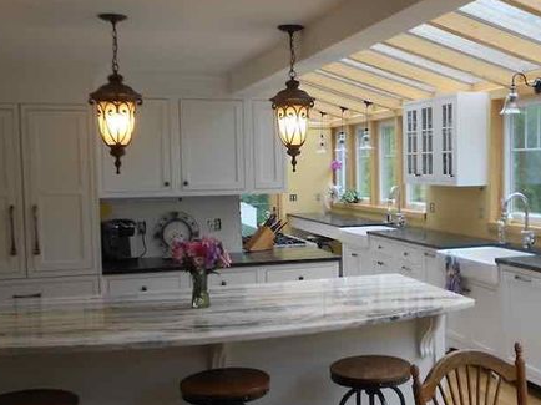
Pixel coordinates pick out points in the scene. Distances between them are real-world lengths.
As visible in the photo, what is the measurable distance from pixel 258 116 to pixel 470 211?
2.12 metres

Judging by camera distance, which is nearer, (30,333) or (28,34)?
(30,333)

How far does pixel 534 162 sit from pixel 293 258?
6.87 feet

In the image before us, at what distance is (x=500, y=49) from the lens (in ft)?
14.7

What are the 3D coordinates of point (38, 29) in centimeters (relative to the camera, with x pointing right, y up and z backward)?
(-126, 95, -383)

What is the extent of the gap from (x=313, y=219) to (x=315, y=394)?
557 centimetres

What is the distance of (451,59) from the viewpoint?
5141mm

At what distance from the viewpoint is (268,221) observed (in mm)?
6145

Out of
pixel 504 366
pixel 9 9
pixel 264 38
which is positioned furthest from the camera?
pixel 264 38

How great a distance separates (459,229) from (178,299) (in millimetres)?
3513

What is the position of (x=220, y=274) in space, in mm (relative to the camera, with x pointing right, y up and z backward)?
(-376, -549, -5166)

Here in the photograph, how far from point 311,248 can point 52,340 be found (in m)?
3.33

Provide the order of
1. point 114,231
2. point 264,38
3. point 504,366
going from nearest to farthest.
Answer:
point 504,366 < point 264,38 < point 114,231

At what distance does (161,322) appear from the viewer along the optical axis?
3042 millimetres

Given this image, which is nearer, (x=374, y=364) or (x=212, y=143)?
(x=374, y=364)

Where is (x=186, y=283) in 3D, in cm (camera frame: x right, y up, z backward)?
(-62, -61, -515)

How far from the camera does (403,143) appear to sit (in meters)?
7.35

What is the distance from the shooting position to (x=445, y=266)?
520cm

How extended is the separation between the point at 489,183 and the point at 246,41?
2671 millimetres

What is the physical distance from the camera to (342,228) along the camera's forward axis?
25.2ft

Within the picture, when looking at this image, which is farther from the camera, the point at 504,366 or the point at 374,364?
the point at 374,364

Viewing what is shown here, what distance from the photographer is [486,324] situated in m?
4.78

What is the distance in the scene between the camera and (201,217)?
5.79 meters
